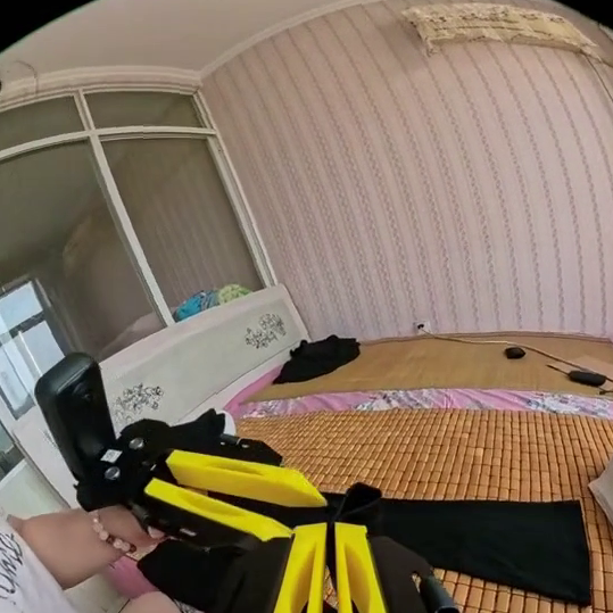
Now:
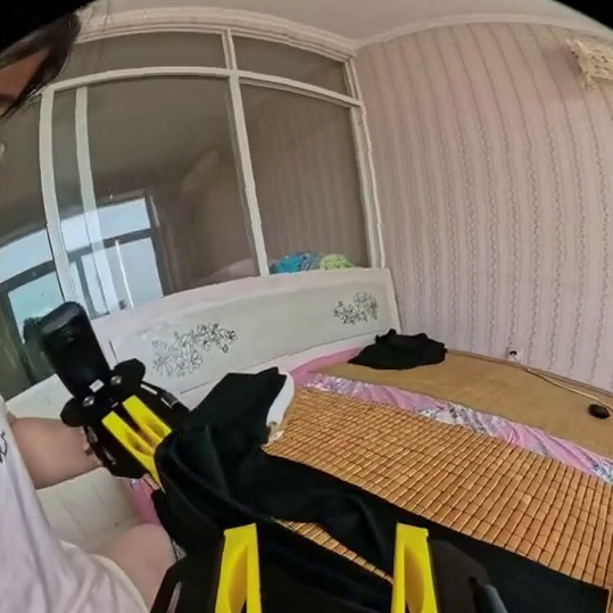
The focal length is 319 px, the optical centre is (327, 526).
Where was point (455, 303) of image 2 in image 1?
[353, 297]
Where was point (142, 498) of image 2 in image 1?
[126, 575]
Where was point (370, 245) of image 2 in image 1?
[258, 266]
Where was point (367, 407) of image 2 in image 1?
[307, 419]
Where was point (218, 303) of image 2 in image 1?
[136, 363]
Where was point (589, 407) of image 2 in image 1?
[505, 352]
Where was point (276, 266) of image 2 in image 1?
[178, 313]
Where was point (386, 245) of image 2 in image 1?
[273, 262]
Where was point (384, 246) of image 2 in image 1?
[272, 263]
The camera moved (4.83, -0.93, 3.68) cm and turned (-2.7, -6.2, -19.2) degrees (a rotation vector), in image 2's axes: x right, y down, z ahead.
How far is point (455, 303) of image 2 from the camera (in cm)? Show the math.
Same point in image 1: (353, 297)
Lens distortion: too large to triangulate
Depth ≈ 158.8 cm
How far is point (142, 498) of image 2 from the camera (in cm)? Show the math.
Same point in image 1: (126, 575)
Lens distortion: too large to triangulate
Depth ≈ 90.6 cm
